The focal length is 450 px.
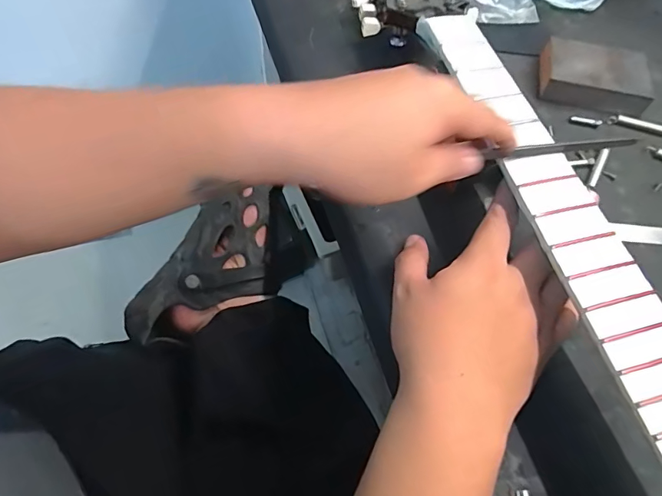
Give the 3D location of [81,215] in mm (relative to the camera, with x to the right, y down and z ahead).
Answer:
(-147, -19, 266)

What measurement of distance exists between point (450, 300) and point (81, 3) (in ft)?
4.491

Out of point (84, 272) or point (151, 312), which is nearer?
point (151, 312)

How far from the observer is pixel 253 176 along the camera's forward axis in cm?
24.7

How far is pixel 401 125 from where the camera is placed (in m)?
0.230

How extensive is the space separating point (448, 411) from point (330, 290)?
90.8cm

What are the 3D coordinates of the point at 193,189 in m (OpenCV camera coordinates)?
(-0.077, -0.033, 0.252)

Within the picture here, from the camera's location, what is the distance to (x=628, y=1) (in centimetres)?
54.4

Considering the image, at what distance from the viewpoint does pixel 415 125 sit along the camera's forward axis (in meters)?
0.233

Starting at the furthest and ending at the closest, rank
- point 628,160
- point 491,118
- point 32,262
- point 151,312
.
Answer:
point 32,262 > point 151,312 > point 628,160 > point 491,118

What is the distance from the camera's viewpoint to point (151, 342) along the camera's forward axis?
18.64 inches

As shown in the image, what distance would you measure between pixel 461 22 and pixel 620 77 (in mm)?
180

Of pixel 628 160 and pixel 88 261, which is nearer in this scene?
pixel 628 160

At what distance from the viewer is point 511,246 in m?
0.314

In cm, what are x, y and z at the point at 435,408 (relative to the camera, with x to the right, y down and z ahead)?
(6.0, 9.2, 25.4)

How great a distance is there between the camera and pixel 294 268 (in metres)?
1.194

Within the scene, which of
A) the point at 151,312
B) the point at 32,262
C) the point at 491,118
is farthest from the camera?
the point at 32,262

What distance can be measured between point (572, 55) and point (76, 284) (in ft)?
3.619

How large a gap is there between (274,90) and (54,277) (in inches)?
40.93

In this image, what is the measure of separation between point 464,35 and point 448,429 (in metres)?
0.319

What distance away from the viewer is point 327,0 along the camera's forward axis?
52.4 centimetres

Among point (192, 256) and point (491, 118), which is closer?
point (491, 118)

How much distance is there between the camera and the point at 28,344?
462 millimetres
